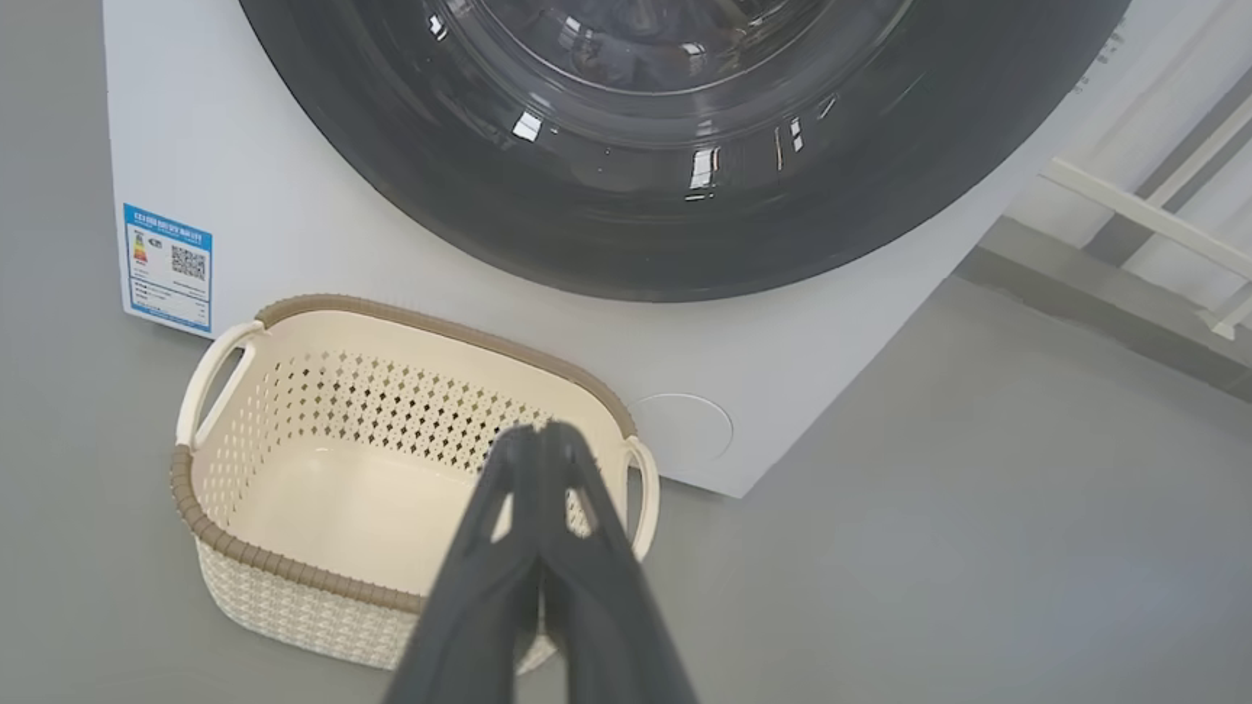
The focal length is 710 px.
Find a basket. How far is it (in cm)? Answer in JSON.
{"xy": [331, 457], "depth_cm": 57.1}
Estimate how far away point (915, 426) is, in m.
0.92
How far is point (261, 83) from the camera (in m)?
0.44
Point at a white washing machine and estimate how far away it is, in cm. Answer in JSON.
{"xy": [607, 84], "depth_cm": 45.7}
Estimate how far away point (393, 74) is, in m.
0.41
